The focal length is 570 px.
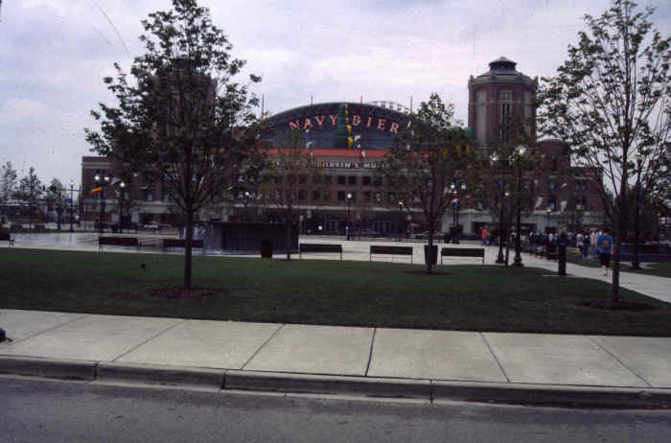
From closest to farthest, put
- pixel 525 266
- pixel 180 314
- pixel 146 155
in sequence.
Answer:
pixel 180 314
pixel 146 155
pixel 525 266

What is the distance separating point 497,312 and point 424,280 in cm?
627

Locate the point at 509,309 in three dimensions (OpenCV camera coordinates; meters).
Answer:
(3.72, 1.88, 12.14)

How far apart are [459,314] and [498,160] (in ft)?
63.2

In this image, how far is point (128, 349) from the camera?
8.01m

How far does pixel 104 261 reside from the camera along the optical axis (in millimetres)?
21922

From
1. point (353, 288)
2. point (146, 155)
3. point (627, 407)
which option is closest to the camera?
point (627, 407)

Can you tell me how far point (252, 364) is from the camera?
24.2ft

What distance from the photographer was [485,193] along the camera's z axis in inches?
1150

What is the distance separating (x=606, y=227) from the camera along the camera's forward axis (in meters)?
22.5

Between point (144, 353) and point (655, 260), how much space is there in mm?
34381

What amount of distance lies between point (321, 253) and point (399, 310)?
2345cm

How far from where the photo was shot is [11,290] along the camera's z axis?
43.0ft

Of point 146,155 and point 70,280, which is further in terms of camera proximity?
point 70,280

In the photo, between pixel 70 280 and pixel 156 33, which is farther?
pixel 70 280

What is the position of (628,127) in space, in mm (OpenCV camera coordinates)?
(6128, -1976, 11883)

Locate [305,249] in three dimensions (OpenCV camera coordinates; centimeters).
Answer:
(-151, 142, 2844)

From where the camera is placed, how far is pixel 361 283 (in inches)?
651

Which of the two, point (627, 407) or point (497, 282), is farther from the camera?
point (497, 282)

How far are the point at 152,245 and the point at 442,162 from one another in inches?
729

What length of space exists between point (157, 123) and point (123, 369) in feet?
22.9

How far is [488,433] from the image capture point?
18.1 ft

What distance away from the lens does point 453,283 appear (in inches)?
683
